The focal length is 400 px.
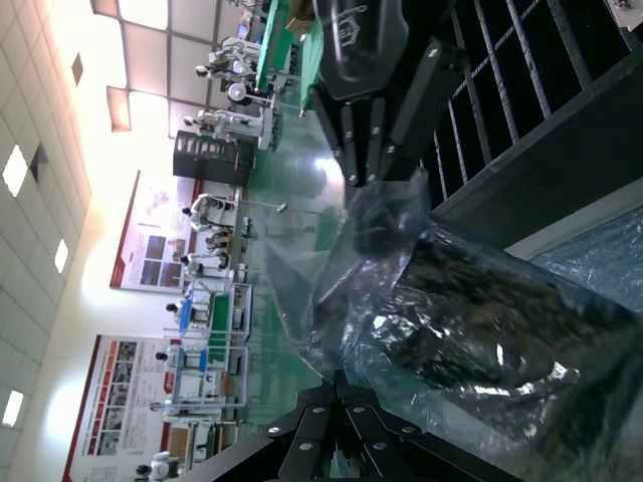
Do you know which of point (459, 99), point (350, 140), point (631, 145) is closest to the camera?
point (350, 140)

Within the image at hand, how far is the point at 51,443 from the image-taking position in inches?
230.86

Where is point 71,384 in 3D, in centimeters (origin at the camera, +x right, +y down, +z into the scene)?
(-389.3, 228.8, 614.7)

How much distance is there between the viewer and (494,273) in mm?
222

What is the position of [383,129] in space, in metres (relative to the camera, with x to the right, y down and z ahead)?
(0.039, -0.067, 0.240)

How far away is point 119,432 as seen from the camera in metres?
6.050

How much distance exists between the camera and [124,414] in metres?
6.128

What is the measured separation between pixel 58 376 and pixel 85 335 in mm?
689

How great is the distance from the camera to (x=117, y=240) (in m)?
7.050

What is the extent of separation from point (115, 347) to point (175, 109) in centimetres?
456.7

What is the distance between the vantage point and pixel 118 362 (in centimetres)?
633.8

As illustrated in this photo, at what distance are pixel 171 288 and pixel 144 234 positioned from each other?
113.6cm

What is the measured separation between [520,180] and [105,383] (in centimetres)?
719.5

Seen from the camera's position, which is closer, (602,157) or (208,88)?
(602,157)

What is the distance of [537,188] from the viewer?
43.3 centimetres

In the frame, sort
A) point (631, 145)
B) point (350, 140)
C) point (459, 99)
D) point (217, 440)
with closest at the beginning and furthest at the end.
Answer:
point (350, 140) < point (631, 145) < point (459, 99) < point (217, 440)

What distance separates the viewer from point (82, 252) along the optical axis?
22.588 feet

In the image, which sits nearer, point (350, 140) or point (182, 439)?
point (350, 140)

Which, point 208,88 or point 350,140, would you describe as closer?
point 350,140

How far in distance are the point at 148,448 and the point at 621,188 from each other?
23.587 ft

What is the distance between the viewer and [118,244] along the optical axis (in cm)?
703.5

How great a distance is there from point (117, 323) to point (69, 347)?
0.775 m

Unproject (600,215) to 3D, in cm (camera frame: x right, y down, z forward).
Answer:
(30.9, -2.6, 42.9)
